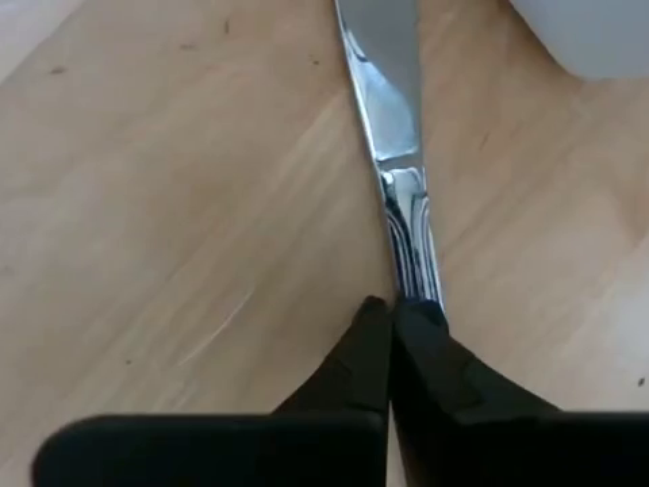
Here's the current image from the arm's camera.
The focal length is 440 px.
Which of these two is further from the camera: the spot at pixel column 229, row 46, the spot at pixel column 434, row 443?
the spot at pixel column 229, row 46
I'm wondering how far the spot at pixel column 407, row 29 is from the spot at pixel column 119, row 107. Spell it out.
seven centimetres
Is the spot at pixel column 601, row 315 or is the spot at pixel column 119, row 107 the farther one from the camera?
the spot at pixel column 601, row 315
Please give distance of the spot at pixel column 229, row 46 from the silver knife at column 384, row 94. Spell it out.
four centimetres
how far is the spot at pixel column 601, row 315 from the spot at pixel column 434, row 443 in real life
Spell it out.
eight centimetres
